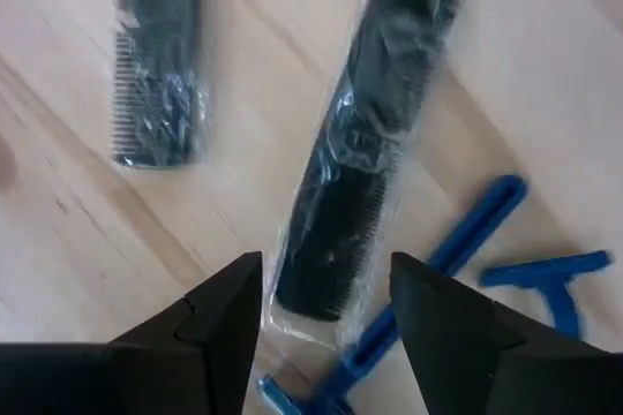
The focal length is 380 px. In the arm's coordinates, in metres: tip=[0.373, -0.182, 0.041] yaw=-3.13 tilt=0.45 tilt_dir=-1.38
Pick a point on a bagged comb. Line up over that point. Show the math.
Bagged comb: at (329, 259)
Spot straight below the gripper: (329, 271)
Offset right in the picture ≈ 0.000 m
Offset up in the picture ≈ 0.004 m
Picture right, in the arm's axes = (cos(yaw), sin(yaw)) = (cos(-3.13), sin(-3.13)) = (-1.000, -0.012)
Picture up, in the arm's axes = (-sin(yaw), cos(yaw)) = (0.012, -1.000)
Move = offset right × picture right + offset up × picture up = 0.000 × (-1.000, -0.012) + 0.004 × (0.012, -1.000) = (0.000, -0.004) m
New position = tip + move = (0.373, -0.182) + (0.000, -0.004) = (0.373, -0.186) m
Length of the move = √(0.000² + (-0.004)²) = 0.004 m
Lined up before moving (within 0.02 m)? 0.004 < 0.02, so yes
